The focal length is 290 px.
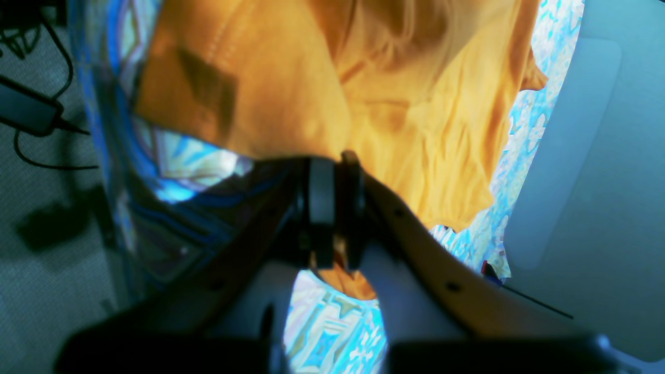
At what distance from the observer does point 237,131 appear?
0.318 feet

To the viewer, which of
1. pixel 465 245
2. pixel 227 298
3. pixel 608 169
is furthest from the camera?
pixel 608 169

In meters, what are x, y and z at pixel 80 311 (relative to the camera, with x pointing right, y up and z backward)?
(-0.665, -0.330, -0.747)

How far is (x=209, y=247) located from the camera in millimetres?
111

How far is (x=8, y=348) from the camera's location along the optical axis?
65.4cm

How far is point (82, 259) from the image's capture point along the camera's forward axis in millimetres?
716

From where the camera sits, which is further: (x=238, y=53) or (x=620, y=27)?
(x=620, y=27)

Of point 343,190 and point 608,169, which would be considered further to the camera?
point 608,169

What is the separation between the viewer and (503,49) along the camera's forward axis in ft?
0.89

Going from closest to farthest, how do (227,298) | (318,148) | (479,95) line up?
(227,298)
(318,148)
(479,95)

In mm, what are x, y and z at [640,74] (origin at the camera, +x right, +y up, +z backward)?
(600, 220, -539)

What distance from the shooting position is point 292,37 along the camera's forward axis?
0.307ft

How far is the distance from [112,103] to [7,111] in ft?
2.32

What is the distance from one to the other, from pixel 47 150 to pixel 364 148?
778 millimetres

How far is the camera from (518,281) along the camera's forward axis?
758 millimetres

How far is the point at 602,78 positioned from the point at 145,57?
80.2 centimetres

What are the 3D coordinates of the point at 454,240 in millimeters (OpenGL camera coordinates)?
(180, -77, -412)

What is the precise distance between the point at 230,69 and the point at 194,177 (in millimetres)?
40

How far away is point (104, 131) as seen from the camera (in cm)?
9.0

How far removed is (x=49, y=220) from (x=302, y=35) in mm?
848

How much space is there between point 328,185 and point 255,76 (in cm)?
4.3

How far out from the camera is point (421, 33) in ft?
0.50
